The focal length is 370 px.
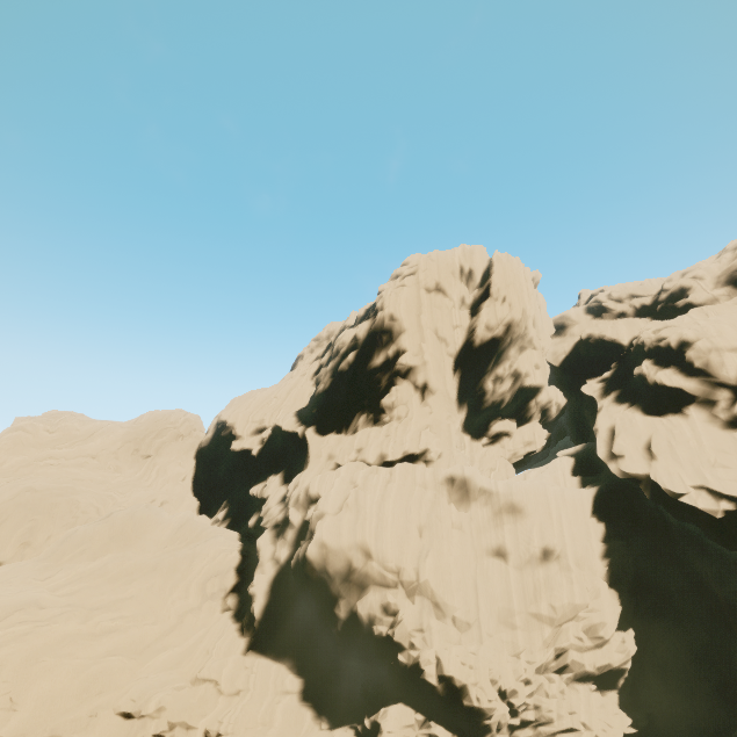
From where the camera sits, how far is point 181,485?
4443 cm

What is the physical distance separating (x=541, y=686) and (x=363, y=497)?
1324 centimetres

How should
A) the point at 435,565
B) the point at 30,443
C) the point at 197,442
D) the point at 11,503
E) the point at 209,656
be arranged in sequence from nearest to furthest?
the point at 435,565, the point at 209,656, the point at 11,503, the point at 30,443, the point at 197,442

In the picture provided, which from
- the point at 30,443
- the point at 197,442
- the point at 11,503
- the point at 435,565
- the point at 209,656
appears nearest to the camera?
the point at 435,565

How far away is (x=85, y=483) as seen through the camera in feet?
124

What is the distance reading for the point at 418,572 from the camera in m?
20.7

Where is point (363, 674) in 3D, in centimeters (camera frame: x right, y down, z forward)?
(-26, 1792, 2172)

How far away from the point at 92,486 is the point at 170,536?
13.0m

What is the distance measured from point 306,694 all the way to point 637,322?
44393 mm

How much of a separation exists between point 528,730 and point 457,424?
2010 centimetres

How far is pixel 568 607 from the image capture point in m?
20.4

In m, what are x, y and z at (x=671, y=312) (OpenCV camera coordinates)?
(31.56, -5.77, 38.68)

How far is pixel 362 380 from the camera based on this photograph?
32032mm

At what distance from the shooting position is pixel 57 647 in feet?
68.9

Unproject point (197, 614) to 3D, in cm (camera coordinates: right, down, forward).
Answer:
(-1246, 1801, 2716)

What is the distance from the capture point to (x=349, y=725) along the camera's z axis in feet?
67.6

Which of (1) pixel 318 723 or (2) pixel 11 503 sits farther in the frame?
(2) pixel 11 503

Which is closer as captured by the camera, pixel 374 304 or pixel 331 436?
pixel 331 436

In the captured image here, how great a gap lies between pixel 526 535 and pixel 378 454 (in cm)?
1046

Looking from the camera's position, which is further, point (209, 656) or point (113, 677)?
point (209, 656)

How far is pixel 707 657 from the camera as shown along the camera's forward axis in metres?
17.4

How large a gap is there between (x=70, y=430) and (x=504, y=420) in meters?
49.0

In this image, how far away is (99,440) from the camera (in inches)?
1704
